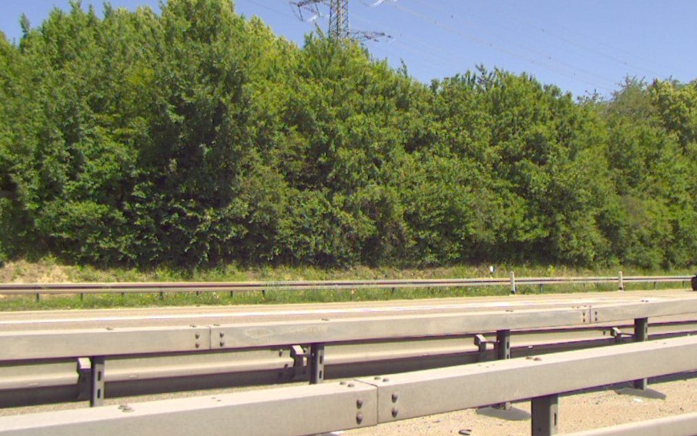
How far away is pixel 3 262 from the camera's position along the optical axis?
80.9 feet

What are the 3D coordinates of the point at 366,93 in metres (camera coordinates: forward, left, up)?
(35.84, -0.86, 6.04)

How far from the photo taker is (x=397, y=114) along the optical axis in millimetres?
38161

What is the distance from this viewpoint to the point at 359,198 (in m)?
33.6

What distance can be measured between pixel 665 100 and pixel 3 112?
6649 centimetres

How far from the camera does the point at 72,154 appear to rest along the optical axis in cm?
2642

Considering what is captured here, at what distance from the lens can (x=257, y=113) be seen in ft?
105

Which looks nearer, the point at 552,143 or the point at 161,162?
the point at 161,162

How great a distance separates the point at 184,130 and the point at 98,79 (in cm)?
478

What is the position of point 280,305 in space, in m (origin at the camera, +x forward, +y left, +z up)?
(20.84, 2.06, -2.51)

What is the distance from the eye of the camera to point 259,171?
2995 cm

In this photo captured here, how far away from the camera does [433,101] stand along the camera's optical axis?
40298 millimetres

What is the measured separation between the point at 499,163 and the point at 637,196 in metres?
15.3

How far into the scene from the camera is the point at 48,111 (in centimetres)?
2545

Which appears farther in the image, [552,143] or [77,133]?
[552,143]

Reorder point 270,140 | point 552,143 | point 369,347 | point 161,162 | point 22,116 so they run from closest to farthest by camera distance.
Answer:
point 369,347 → point 22,116 → point 161,162 → point 270,140 → point 552,143

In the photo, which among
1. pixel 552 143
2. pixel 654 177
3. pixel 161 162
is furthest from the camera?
pixel 654 177

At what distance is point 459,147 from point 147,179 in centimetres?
2101

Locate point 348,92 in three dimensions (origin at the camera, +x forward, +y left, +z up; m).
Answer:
(33.21, 0.03, 5.64)

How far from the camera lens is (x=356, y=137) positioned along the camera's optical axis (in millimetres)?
33903

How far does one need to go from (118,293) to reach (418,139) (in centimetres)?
2146

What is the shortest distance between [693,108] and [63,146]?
63607 millimetres

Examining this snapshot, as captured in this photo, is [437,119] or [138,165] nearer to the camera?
[138,165]
